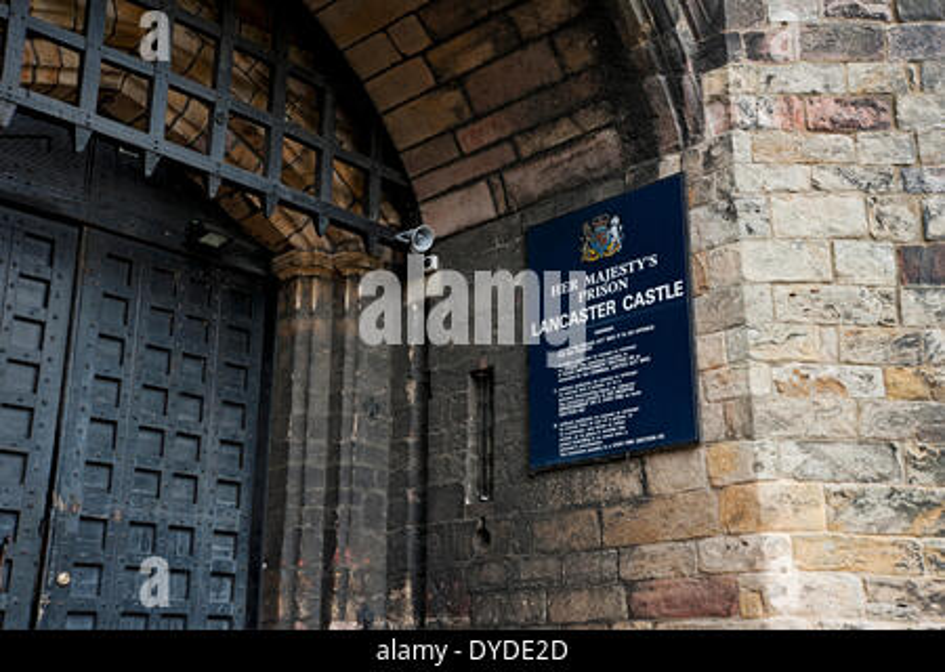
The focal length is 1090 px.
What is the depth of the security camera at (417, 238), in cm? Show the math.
Opposite edges: (395, 237), (435, 237)
Physical span ≈ 21.9 cm
Apparent span = 435 - 395 = 40 px
Distance from the camera = focal length * physical span / apparent span = 1090 * 21.9 / 40 = 596.8 cm
